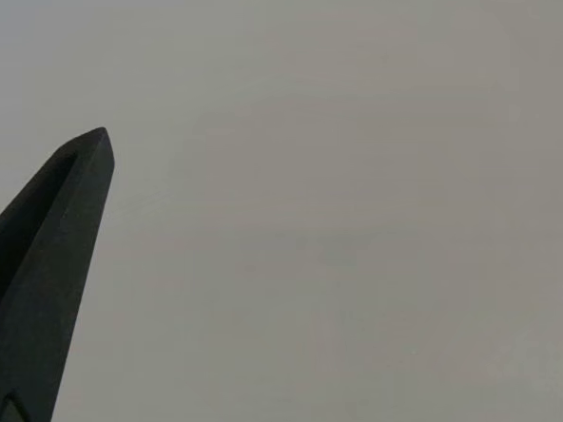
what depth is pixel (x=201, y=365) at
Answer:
roughly 19.7 centimeters
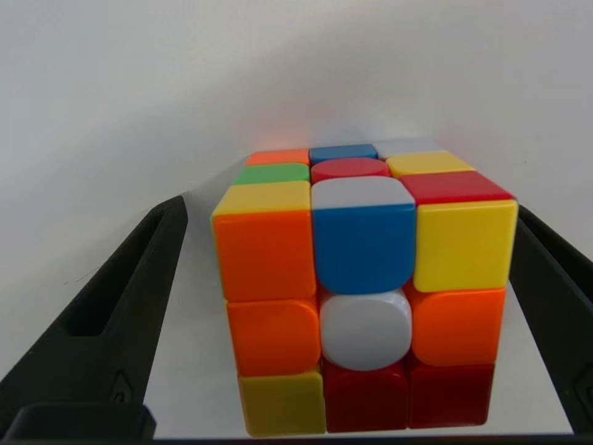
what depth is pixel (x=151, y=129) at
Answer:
roughly 12.5 centimeters
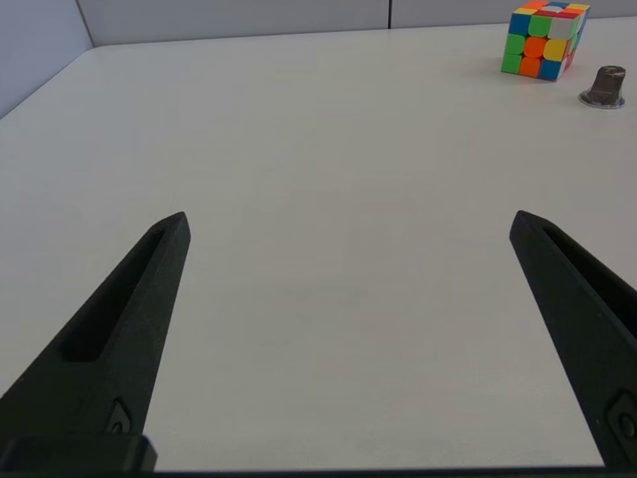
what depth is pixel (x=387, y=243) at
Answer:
roughly 25.5 centimeters
